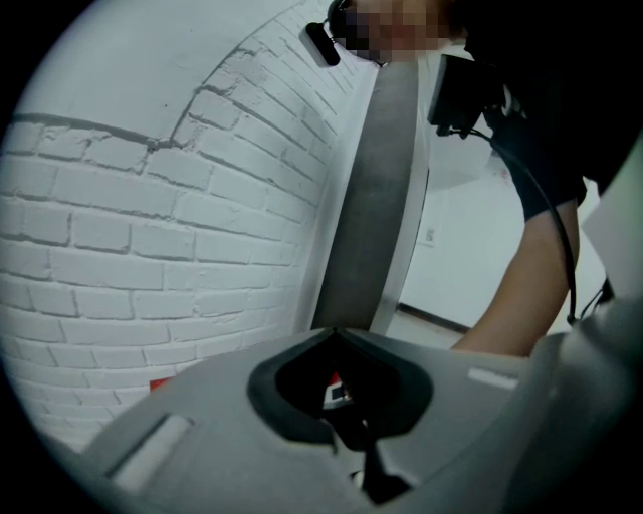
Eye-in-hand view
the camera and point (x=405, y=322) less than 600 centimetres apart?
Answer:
yep
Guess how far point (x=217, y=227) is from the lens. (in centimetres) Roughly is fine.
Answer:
26 centimetres
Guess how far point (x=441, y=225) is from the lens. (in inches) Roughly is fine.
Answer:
91 inches
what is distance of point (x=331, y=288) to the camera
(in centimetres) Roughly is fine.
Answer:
50 centimetres
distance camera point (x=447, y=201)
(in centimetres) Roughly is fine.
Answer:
226 centimetres
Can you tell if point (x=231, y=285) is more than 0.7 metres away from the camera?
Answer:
nope
